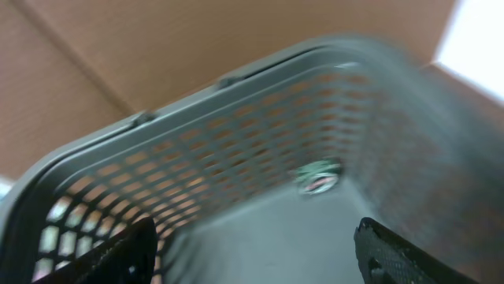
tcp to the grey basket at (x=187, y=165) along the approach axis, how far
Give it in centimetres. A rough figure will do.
around 23 cm

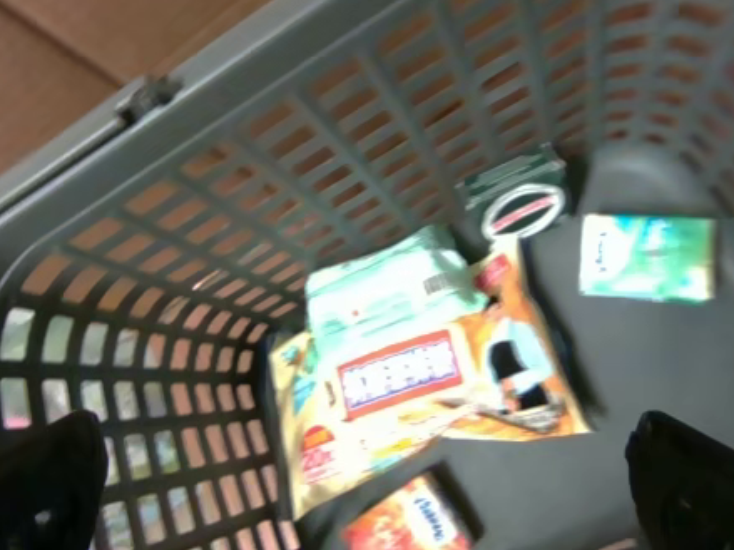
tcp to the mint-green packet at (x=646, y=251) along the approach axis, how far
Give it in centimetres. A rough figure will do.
around 24 cm

